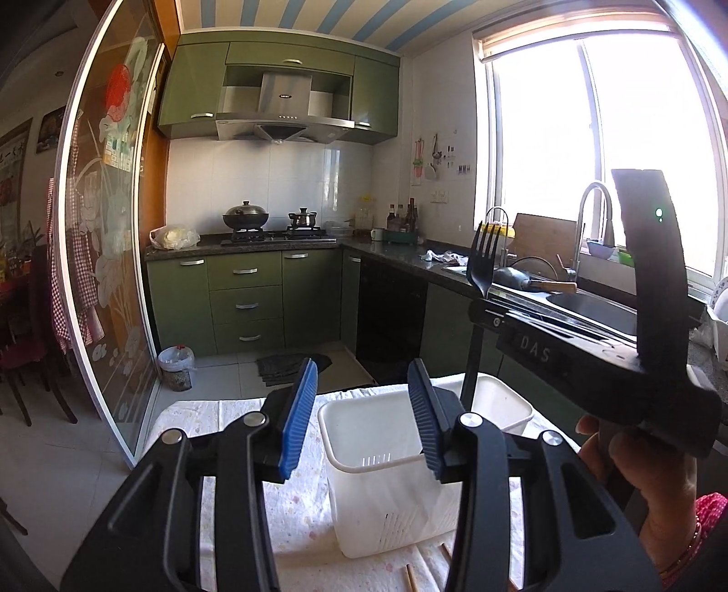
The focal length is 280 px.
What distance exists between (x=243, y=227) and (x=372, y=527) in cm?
183.2

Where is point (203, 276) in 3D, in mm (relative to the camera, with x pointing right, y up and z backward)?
(-938, 131, -1477)

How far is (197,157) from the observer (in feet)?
5.46

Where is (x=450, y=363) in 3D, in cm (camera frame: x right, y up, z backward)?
(32.3, -23.6, -96.2)

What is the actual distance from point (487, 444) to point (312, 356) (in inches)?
75.95

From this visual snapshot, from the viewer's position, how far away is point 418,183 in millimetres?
1860

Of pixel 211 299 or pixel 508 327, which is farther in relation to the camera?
pixel 211 299

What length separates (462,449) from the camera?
7.0 cm

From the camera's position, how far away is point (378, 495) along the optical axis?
0.428 feet

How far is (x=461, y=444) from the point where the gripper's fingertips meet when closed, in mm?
67

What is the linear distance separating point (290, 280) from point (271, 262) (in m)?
0.17

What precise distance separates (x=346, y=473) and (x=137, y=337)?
1585 mm

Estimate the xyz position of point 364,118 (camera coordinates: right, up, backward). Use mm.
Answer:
(20, 1318, -1752)

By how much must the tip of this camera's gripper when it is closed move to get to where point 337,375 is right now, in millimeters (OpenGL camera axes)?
(-149, -453, -1586)

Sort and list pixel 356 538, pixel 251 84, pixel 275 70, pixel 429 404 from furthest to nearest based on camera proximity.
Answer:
pixel 251 84 → pixel 275 70 → pixel 356 538 → pixel 429 404

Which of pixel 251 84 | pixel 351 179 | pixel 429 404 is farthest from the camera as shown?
pixel 351 179

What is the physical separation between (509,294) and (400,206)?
1386mm

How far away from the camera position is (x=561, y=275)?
85.3 centimetres

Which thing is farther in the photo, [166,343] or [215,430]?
[166,343]

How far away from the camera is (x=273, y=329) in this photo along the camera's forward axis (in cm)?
179.1

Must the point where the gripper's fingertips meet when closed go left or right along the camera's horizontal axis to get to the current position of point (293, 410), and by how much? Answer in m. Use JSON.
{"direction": "left", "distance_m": 0.022}

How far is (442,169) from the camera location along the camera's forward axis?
162.9cm

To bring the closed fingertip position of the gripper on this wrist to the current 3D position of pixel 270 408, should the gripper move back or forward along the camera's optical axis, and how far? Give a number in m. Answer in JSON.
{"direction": "back", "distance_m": 0.045}

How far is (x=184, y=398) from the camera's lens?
1314 millimetres

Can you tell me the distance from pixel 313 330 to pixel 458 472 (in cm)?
190.1

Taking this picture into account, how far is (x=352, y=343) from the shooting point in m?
1.83

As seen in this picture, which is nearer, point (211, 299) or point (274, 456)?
point (274, 456)
